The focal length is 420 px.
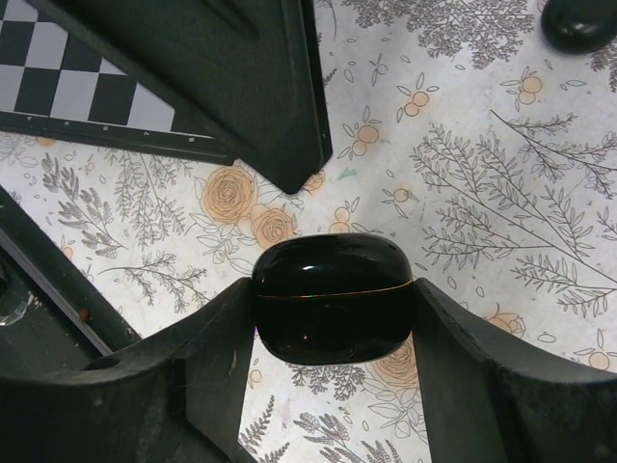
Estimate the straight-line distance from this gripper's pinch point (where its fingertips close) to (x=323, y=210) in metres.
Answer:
0.112

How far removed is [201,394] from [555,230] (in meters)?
0.199

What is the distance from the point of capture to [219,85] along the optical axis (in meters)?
0.096

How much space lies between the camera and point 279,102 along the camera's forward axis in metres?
0.096

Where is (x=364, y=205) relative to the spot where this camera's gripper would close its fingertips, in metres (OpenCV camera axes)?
(0.025, -0.035, 0.098)

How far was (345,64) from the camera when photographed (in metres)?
0.263

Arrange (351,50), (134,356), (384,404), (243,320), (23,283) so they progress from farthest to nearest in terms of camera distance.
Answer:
(23,283) → (351,50) → (384,404) → (243,320) → (134,356)

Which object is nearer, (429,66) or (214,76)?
(214,76)

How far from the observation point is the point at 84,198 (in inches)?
12.61

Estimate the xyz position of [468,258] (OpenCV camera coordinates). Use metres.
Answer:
(0.088, 0.015, 0.223)

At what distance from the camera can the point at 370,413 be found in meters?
0.231

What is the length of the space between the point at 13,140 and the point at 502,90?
370 millimetres

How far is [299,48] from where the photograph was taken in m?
0.093

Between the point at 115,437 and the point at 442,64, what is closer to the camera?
the point at 115,437

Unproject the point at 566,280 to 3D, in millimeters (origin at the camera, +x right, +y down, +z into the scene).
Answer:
(133, 25, 205)

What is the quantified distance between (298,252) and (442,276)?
0.404 ft

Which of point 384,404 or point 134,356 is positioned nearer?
point 134,356

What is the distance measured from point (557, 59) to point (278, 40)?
20.0cm

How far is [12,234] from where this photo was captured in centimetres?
34.2

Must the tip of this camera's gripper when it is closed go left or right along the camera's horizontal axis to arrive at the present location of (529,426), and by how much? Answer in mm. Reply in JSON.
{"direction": "right", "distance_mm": 21}

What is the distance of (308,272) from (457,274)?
12.6 centimetres

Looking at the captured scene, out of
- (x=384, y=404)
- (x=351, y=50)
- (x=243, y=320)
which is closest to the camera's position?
(x=243, y=320)

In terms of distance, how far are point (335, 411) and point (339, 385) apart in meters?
0.015

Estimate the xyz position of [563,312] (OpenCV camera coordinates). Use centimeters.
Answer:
(13.1, 4.1, 20.4)

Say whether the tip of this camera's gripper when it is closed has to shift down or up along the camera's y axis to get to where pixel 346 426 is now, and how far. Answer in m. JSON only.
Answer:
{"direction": "down", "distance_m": 0.091}

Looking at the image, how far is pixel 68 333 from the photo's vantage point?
12.12 inches

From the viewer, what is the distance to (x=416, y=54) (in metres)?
0.248
